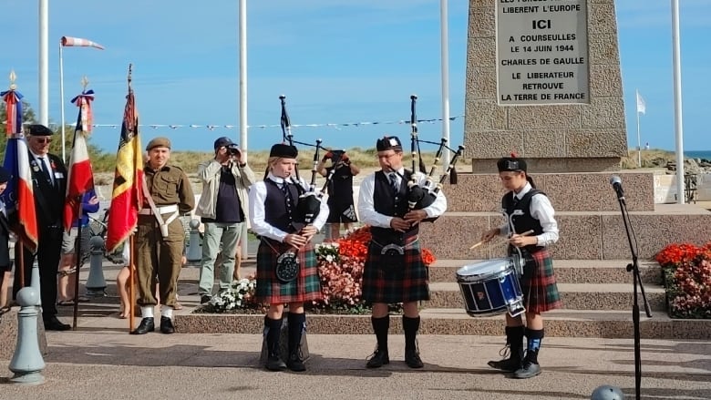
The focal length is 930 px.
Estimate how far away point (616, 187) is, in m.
5.406
